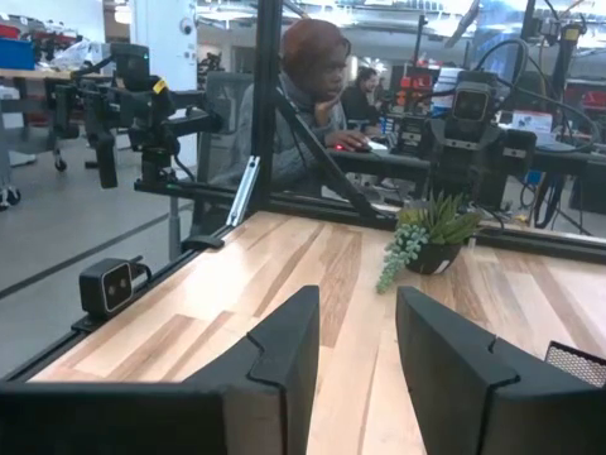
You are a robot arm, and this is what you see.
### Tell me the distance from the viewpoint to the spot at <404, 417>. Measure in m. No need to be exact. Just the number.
0.33

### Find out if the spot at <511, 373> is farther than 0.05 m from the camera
Yep.

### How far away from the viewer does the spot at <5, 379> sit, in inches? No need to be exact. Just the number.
13

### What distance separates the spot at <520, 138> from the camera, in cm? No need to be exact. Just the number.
54

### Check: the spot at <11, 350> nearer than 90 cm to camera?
Nope.

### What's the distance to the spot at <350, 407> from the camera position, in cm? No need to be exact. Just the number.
34

